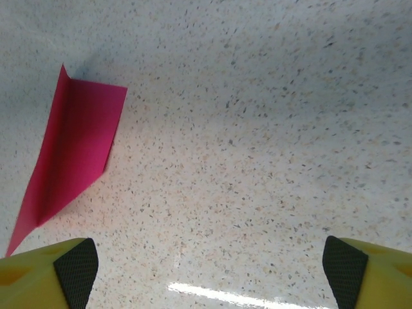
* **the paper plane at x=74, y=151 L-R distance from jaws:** left by 15.7cm
